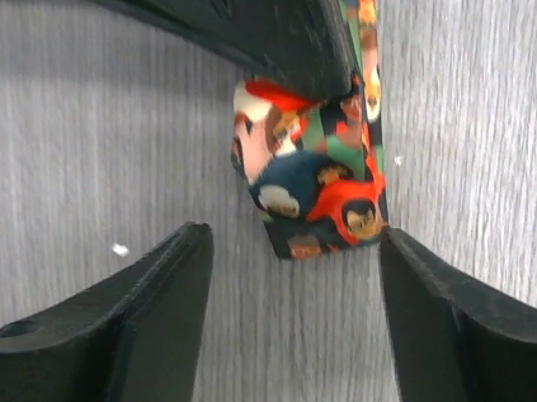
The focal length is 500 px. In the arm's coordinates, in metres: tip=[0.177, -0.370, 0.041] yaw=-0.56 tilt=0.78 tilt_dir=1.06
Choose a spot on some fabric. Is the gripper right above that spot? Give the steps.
Fabric: pixel (309, 156)
Where the gripper would land: (295, 237)
Gap right in the picture: about 0.004 m
Gap up in the picture: about 0.025 m
Picture right, in the arm's axes = (cos(yaw), sin(yaw)) = (cos(-0.56), sin(-0.56)) = (0.847, -0.531)
Picture up, in the arm's axes = (-sin(yaw), cos(yaw)) = (0.531, 0.847)
Move = gap right * picture right + gap up * picture up = 0.004 * (0.847, -0.531) + 0.025 * (0.531, 0.847) = (0.017, 0.019) m
Goal = tip + move = (0.177, -0.370) + (0.017, 0.019) = (0.194, -0.351) m
Length of the move = sqrt(0.017^2 + 0.019^2) = 0.025 m
Lined up (within 0.02 m)? 0.025 >= 0.02, so no
